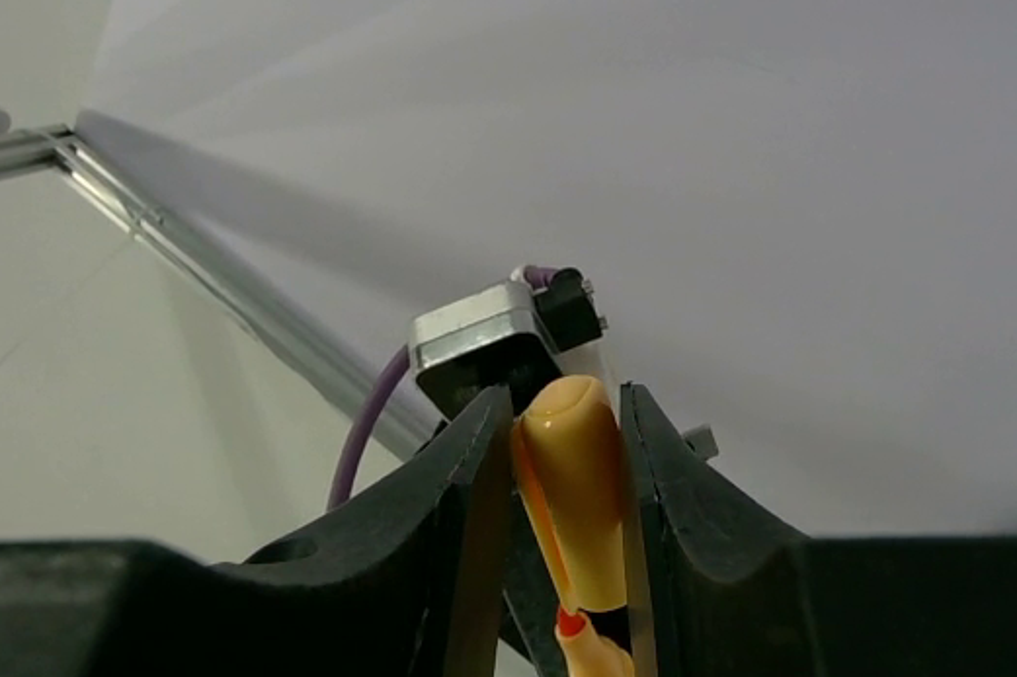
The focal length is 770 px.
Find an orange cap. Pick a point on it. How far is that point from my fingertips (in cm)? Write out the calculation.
Where the fingertips would meet: pixel (568, 402), depth ≈ 14.9 cm
Orange cap: pixel (567, 441), depth ≈ 12.6 cm
Ahead = object depth - fingertip depth = 12.6 - 14.9 = -2.3 cm
Right of the fingertips ≈ 0.1 cm
Down from the fingertips ≈ 0.4 cm
Straight-line distance = sqrt(ahead^2 + right^2 + down^2) = sqrt((-2.3)^2 + 0.1^2 + 0.4^2) = 2.3 cm
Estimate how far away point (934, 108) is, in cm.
50.7
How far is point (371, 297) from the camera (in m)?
0.711
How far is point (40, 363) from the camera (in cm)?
84.4
